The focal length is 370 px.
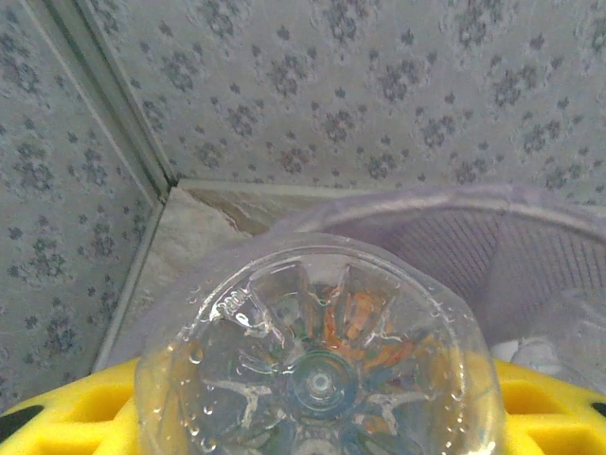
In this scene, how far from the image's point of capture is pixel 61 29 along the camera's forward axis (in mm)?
338

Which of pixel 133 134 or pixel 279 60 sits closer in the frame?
pixel 279 60

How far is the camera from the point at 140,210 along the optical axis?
524mm

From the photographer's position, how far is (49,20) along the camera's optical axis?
32.9 centimetres

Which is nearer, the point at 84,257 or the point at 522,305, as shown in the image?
the point at 522,305

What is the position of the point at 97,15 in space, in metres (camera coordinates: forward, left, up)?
(0.352, 0.202, 0.203)

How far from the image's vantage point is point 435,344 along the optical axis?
8.3cm

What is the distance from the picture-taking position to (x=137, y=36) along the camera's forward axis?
36.6 cm

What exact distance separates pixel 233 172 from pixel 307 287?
45.7cm

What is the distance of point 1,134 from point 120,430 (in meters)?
0.345

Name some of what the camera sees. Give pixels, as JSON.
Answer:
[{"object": "clear bottle", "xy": [317, 350]}]

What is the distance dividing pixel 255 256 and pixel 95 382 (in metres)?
0.042

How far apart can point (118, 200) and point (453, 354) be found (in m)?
0.480

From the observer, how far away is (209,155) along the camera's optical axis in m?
0.508

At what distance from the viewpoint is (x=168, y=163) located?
1.721 ft

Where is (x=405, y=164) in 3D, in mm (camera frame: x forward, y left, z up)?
(481, -127, 82)

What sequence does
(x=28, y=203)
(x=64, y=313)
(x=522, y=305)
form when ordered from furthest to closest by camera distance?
(x=64, y=313), (x=28, y=203), (x=522, y=305)

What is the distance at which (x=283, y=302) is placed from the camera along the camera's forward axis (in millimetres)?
94
